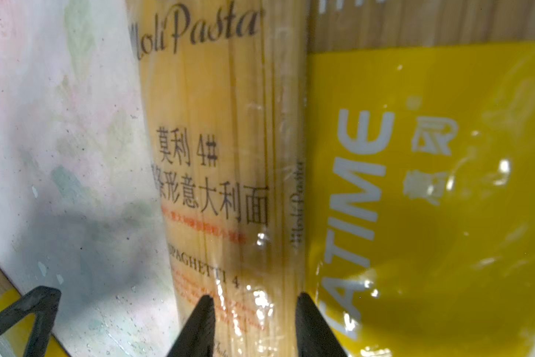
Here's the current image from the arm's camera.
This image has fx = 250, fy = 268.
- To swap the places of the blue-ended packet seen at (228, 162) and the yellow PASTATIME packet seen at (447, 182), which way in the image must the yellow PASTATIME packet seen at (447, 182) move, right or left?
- left
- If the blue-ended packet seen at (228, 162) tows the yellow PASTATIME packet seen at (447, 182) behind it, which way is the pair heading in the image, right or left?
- left
